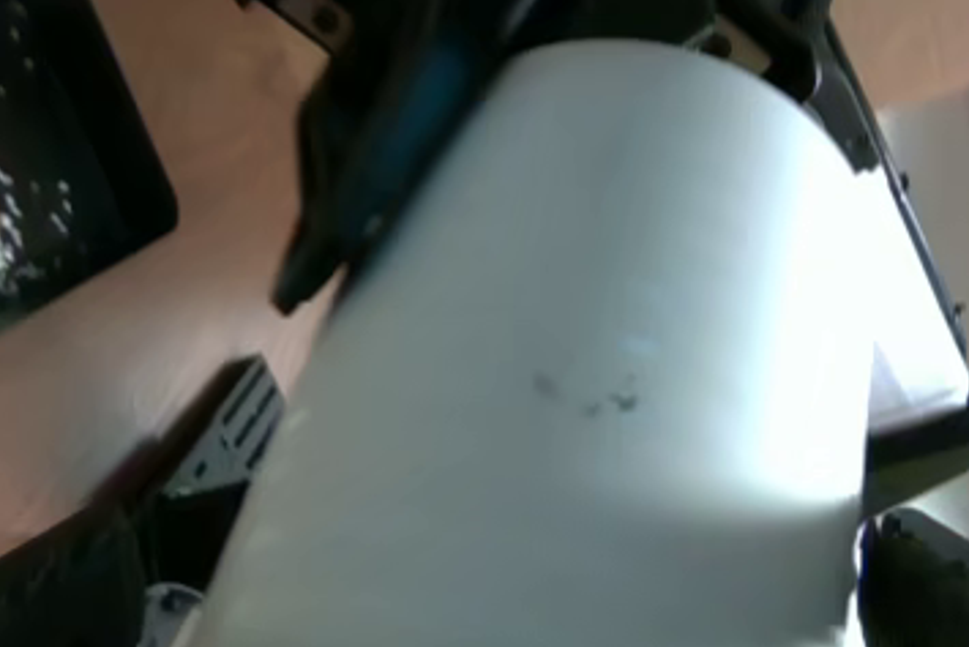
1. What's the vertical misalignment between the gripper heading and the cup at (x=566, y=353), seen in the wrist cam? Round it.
Up: 3 cm.
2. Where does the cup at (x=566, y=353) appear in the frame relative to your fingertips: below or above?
Above.
